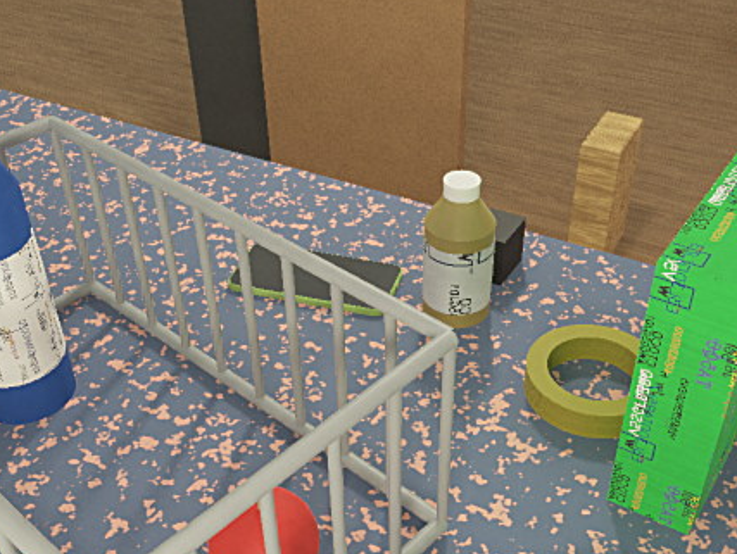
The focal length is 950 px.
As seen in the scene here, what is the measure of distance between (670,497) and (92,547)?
0.396 meters

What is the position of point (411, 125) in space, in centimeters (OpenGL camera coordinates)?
(10.0, 35.0, -220.6)

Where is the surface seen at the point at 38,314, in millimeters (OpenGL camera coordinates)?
(-245, -28, -703)

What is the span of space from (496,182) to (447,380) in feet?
6.919

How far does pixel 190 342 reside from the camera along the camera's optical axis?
2.605 ft

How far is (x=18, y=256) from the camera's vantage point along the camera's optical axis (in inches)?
26.34

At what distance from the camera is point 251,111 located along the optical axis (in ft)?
8.133

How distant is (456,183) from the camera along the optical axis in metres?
0.768

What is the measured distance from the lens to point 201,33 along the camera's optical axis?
7.948ft

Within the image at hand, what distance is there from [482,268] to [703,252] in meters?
0.265

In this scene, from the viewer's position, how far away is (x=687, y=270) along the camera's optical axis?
537 millimetres

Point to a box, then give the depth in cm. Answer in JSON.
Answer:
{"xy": [711, 335], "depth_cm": 54.9}

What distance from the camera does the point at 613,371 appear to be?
0.777 metres

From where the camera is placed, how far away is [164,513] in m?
0.665
